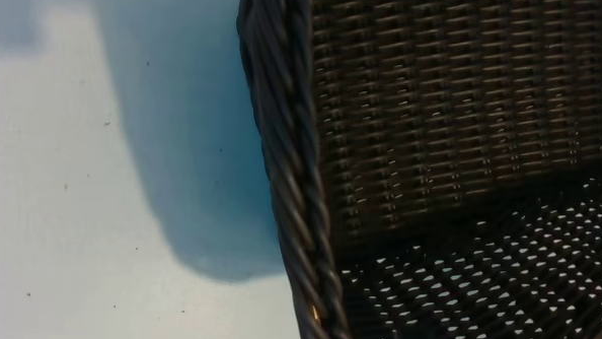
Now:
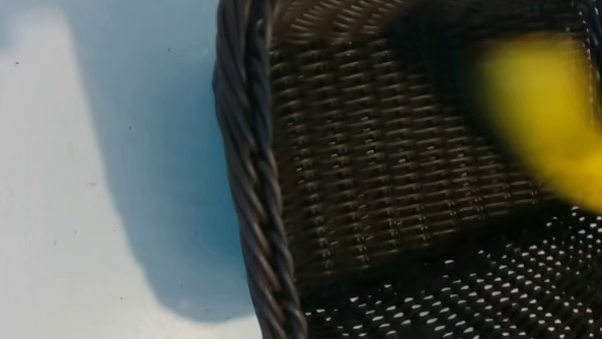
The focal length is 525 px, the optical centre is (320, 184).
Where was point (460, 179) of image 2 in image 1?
[497, 135]
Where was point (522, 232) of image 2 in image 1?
[558, 194]
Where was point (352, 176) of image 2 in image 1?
[383, 128]
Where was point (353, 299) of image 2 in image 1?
[380, 261]
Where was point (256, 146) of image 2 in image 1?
[294, 88]
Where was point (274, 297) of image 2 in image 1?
[307, 257]
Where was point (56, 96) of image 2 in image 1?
[64, 31]
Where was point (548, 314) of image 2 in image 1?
[589, 280]
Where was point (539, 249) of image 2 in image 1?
[577, 211]
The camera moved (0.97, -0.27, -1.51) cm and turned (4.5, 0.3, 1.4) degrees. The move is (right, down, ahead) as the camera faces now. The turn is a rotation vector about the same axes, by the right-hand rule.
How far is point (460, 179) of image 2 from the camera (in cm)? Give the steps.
In image 1: (497, 135)
Lens distortion: small
Corrected for the turn = (497, 135) rotated by (-4.5, -0.3, -1.4) degrees = (492, 172)
Parallax in x = 492 - 460 = 32 px
Pixels from centre = 492 - 320 = 172 px
Depth = (focal length × move right - pixels from centre × move ahead) / parallax = (525 × 0.97 - 172 × (-1.51)) / 32 = (509.25 - (-259.72)) / 32 = 768.97 / 32 = 24.0 cm
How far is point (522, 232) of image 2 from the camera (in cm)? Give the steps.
In image 1: (558, 194)
Lens distortion: small
Corrected for the turn = (558, 194) rotated by (-4.5, -0.3, -1.4) degrees = (556, 230)
Parallax in x = 556 - 522 = 34 px
Pixels from centre = 556 - 320 = 236 px
Depth = (focal length × move right - pixels from centre × move ahead) / parallax = (525 × 0.97 - 236 × (-1.51)) / 34 = (509.25 - (-356.36)) / 34 = 865.61 / 34 = 25.5 cm
